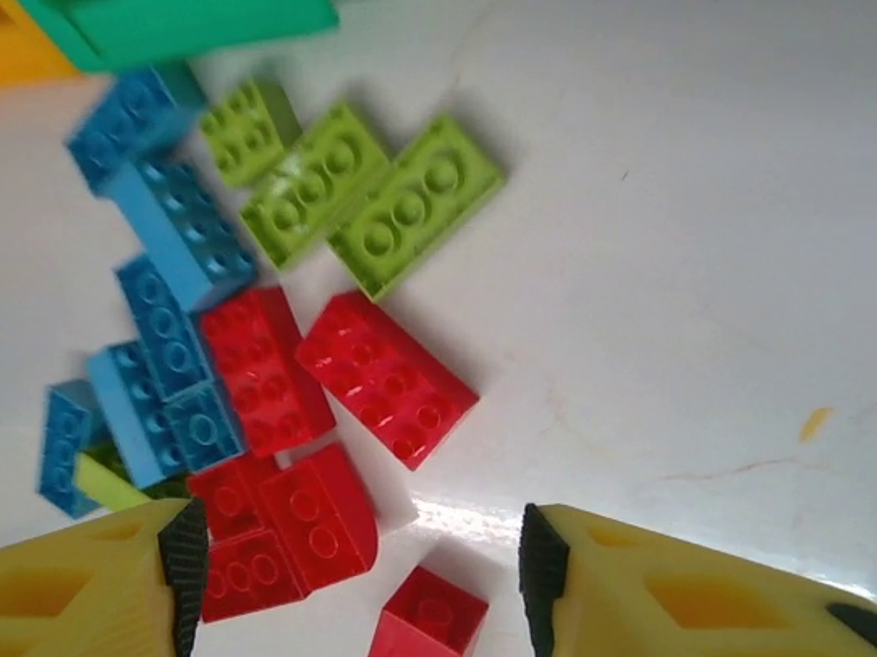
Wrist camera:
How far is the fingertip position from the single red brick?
Around 6 inches to the single red brick.
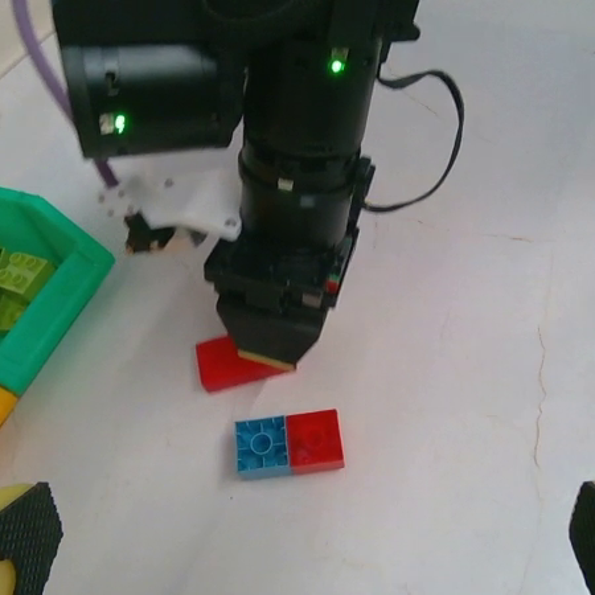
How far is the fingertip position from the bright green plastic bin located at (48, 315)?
Around 12 inches to the bright green plastic bin located at (48, 315).
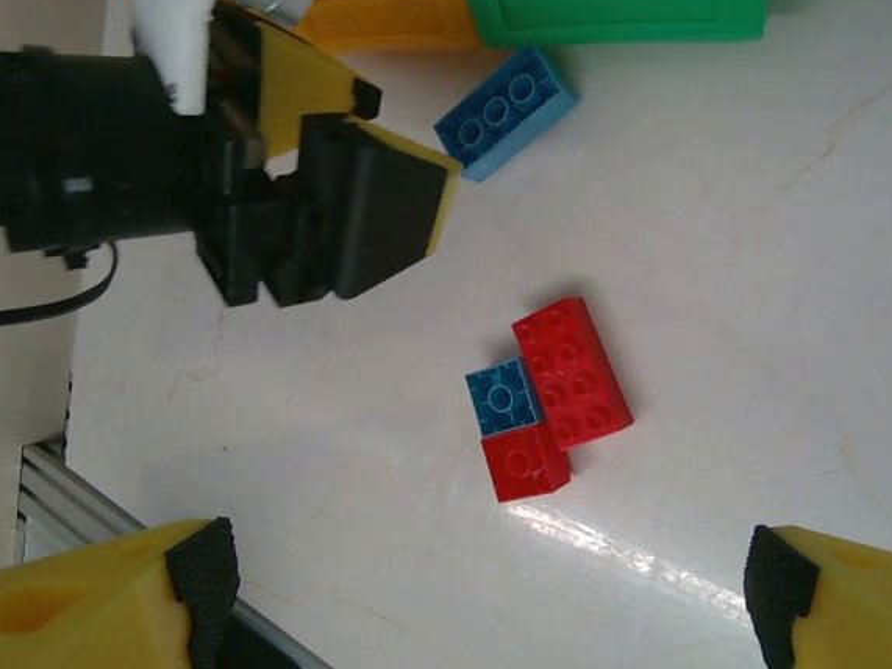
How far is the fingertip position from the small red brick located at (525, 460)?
Around 8 inches to the small red brick located at (525, 460).
